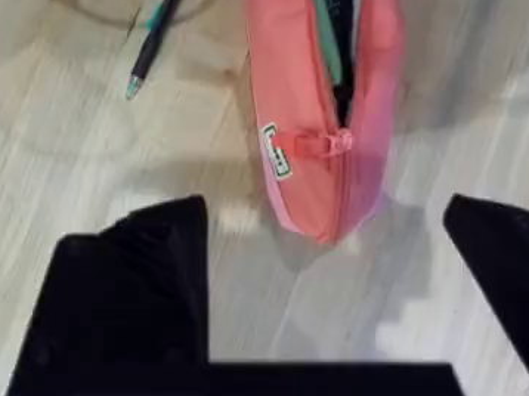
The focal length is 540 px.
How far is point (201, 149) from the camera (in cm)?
40.1
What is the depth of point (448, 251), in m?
0.38
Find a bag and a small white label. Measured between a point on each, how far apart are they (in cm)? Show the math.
Bag: at (322, 151), depth: about 31.2 cm
Small white label: at (277, 154), depth: about 35.1 cm
Difference across the image: about 2.1 cm
Depth difference = 35.1 - 31.2 = 3.9 cm
Total distance = sqrt(difference across the image^2 + depth difference^2) = sqrt(2.1^2 + 3.9^2) = 4.4 cm
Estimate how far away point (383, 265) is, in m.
0.38
